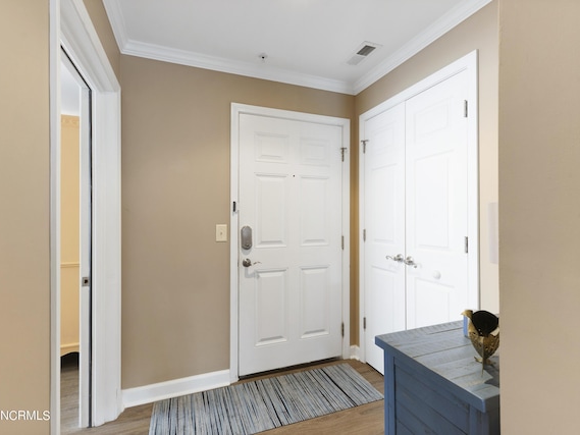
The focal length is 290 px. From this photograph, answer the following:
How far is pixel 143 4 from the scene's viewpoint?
63.1 inches

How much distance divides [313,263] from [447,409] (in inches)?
62.5

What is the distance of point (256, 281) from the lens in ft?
7.44

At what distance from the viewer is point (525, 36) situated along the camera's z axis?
0.51 m

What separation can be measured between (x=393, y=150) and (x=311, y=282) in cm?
123

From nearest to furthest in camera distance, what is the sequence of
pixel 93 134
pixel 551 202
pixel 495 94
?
pixel 551 202
pixel 495 94
pixel 93 134

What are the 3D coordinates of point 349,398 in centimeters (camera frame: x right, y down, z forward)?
(40, 123, 199)

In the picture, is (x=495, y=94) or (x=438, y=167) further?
(x=438, y=167)

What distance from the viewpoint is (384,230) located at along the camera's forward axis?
227 cm

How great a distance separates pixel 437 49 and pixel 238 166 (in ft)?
4.93

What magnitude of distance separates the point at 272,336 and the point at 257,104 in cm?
182

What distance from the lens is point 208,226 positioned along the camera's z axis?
212 centimetres

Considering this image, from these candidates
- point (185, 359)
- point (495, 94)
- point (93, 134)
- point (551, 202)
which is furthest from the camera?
point (185, 359)

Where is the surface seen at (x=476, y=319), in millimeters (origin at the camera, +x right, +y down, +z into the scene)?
(615, 336, 974)

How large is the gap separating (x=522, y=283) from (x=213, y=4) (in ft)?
6.14

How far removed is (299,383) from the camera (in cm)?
217

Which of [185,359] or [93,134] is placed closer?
[93,134]

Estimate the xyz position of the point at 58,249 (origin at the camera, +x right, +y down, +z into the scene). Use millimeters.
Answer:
(-698, 95, 875)

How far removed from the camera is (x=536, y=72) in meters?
0.49

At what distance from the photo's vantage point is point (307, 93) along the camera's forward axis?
243cm

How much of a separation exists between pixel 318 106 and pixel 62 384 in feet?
9.75

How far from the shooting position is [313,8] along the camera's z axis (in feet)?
5.35

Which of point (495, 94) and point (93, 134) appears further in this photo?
point (93, 134)
